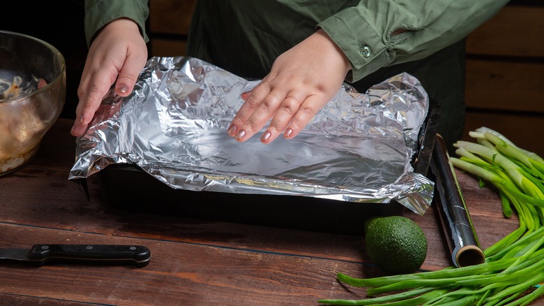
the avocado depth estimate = 0.950 metres.
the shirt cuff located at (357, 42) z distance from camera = 1.036 metres.
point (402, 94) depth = 1.195 metres.
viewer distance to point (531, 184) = 1.094 metres.
